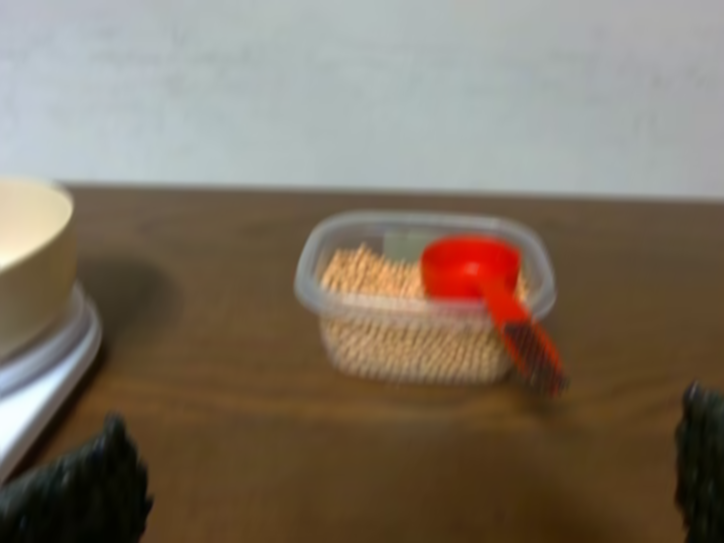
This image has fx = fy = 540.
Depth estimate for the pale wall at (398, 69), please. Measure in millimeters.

551

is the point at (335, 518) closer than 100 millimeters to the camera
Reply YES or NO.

NO.

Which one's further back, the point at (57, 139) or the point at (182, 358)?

point at (57, 139)

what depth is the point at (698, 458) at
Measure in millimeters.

82

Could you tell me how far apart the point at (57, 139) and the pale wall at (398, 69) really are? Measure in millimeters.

383

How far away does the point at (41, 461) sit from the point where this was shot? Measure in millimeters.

305

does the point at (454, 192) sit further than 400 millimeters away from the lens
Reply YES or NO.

YES.

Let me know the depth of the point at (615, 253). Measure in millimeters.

496

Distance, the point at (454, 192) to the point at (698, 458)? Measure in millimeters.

549

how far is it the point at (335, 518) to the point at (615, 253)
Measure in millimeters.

365

